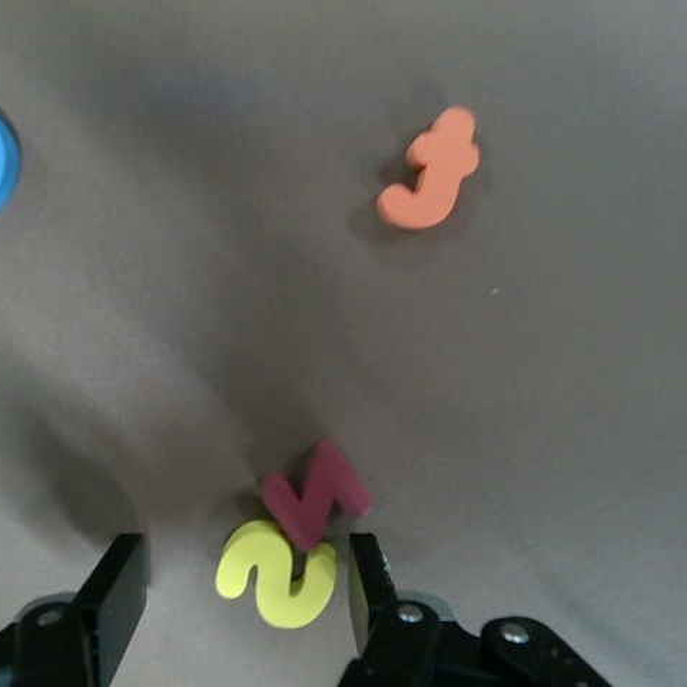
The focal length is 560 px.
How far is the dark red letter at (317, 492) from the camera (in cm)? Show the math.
Real size ≈ 2.5 cm
Opposite edges: (277, 520), (353, 469)
Apparent size = sqrt((353 - 277)^2 + (520 - 469)^2) = 92 px
Depth = focal length * real size / apparent size = 560 * 2.5 / 92 = 15.2 cm
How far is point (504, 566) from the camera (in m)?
0.159
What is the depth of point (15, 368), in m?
0.149
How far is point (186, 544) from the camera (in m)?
0.156
